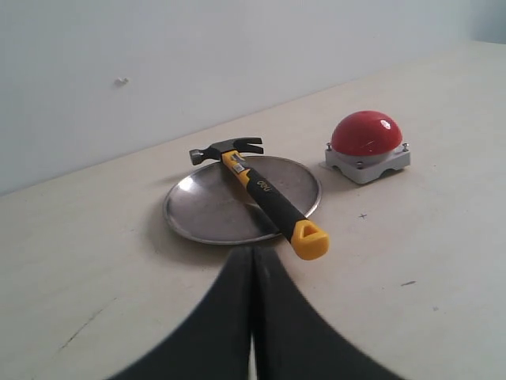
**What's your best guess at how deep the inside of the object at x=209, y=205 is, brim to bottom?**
0.6 in

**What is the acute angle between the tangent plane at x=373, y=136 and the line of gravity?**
42 degrees

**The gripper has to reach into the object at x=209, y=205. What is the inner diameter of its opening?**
7.3 in

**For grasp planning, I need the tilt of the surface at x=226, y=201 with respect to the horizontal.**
2 degrees

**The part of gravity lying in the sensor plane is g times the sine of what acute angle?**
58 degrees

